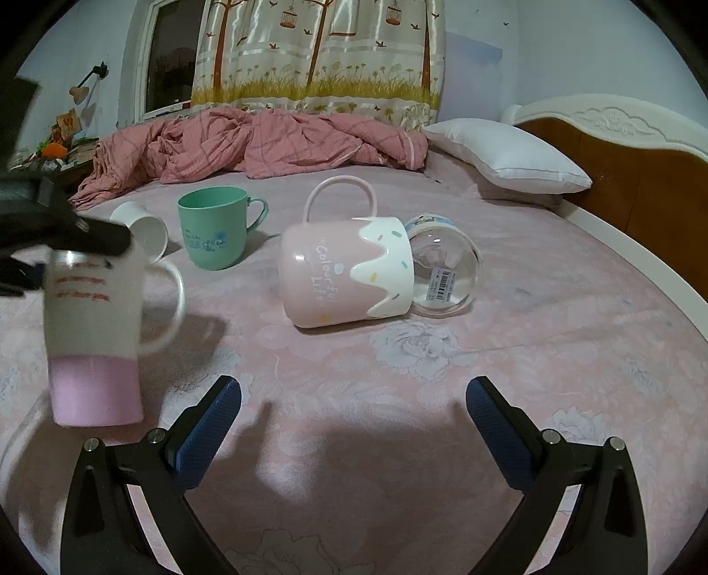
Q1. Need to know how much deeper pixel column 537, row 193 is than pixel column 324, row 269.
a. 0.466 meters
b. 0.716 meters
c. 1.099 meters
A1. a

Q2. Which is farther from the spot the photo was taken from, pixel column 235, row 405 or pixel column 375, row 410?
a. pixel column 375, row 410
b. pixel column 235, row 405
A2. a

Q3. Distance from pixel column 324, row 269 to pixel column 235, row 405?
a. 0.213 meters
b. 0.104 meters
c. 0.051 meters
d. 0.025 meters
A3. b

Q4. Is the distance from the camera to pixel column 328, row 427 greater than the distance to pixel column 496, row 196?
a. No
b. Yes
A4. a

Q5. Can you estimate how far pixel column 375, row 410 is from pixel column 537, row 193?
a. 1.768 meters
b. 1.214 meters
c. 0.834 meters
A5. c

